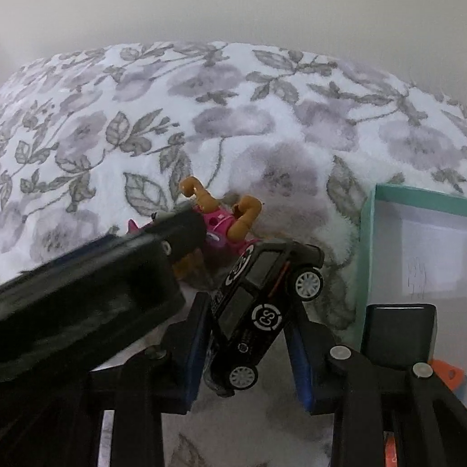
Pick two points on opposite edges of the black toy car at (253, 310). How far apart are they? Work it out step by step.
Real span ≈ 2.8 cm
Endpoints: (221, 286), (281, 330)
Apparent span = sqrt((281 - 221)^2 + (330 - 286)^2) = 74 px
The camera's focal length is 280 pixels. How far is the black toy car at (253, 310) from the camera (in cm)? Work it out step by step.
Depth = focal length * real span / apparent span = 280 * 2.8 / 74 = 10.6 cm
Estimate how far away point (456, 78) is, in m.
0.208
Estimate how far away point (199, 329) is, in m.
0.091
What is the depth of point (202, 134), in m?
0.211
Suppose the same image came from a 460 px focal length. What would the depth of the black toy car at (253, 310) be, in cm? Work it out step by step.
Depth = focal length * real span / apparent span = 460 * 2.8 / 74 = 17.4 cm
